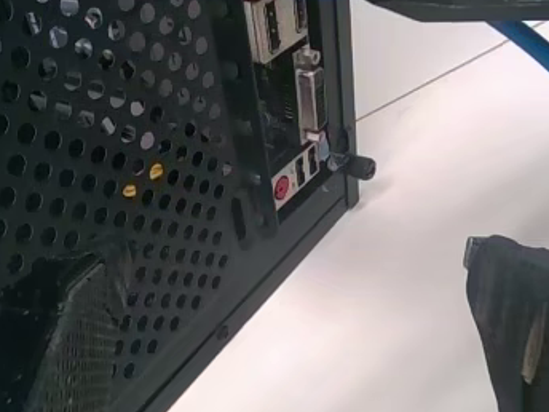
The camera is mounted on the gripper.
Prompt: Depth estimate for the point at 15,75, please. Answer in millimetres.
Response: Around 130 millimetres.

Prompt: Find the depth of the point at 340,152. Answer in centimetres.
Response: Around 25.9 centimetres.

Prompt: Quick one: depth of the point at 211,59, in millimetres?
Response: Around 180 millimetres.

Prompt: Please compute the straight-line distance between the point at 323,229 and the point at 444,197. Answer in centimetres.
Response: Around 5.6 centimetres.

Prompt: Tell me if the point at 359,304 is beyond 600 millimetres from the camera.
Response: No.

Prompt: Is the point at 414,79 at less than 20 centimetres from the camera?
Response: No.

